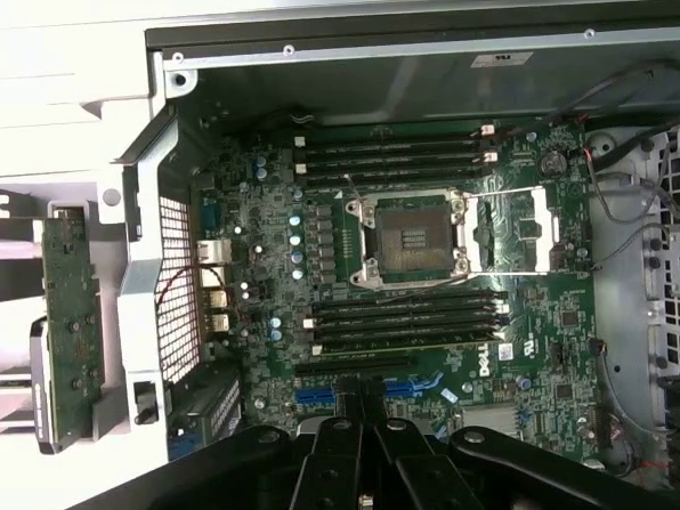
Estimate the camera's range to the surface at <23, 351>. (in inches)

14.1 inches

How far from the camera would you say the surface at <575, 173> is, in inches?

14.0 inches

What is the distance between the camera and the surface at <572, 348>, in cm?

36.0 centimeters

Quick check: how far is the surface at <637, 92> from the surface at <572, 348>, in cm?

19.3 centimeters

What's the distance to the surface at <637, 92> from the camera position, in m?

0.297 meters

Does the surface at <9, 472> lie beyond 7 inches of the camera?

yes

